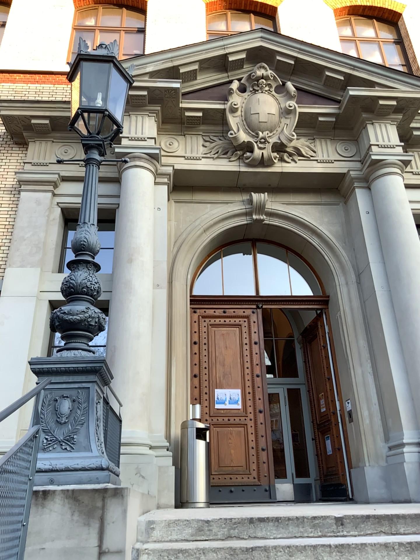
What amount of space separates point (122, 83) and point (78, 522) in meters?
3.84

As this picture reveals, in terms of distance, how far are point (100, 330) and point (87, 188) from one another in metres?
1.20

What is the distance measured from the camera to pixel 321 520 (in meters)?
3.02

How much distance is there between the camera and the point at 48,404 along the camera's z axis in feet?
8.73

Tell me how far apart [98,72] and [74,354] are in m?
2.63

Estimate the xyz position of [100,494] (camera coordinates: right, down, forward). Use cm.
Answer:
(-58, 117, 246)

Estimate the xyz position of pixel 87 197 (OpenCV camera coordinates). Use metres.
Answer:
(-0.97, -0.62, 3.71)

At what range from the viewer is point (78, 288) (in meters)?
3.32

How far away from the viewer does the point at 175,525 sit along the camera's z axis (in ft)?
9.64

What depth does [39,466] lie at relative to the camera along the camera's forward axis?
2.31 m

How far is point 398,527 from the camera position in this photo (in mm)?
3002

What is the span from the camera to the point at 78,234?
3504 millimetres

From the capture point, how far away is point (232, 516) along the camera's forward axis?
2969 millimetres

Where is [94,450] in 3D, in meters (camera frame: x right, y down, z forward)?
(-0.68, 1.05, 2.76)

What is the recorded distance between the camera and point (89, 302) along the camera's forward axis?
3.30 m
